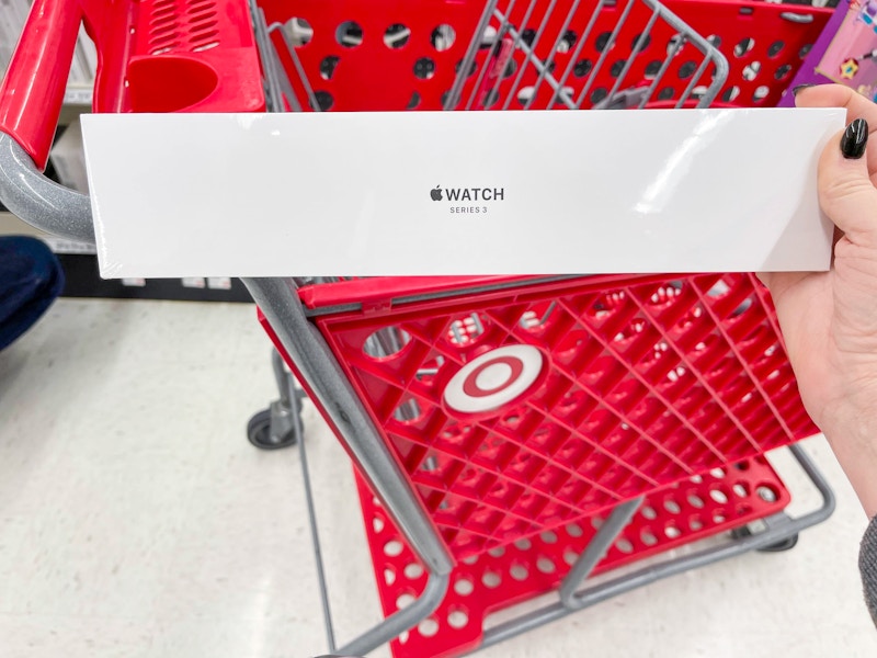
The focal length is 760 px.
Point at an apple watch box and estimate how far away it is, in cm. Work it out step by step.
Location: (455, 191)
Opposite edges: (93, 196), (811, 191)
Apparent size = √((811 - 93)² + (196 - 191)²) = 718 px
True size ≈ 31.3 cm
Distance from the camera = focal length · true size / apparent size = 760 · 31.3 / 718 = 33.1 cm
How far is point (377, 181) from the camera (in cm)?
32.8
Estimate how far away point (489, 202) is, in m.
0.33
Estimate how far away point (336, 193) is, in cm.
32.8
